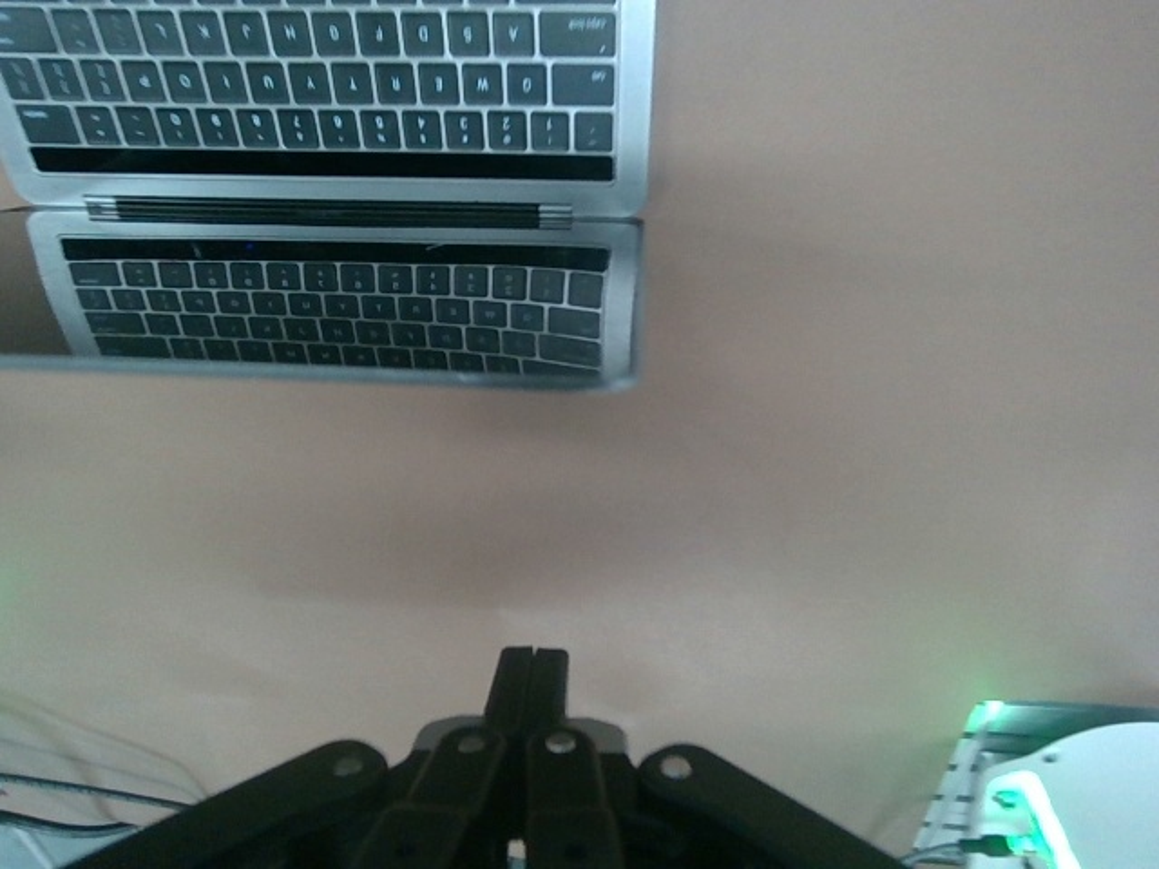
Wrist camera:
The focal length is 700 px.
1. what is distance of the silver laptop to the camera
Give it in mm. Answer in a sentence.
I'd say 319 millimeters.
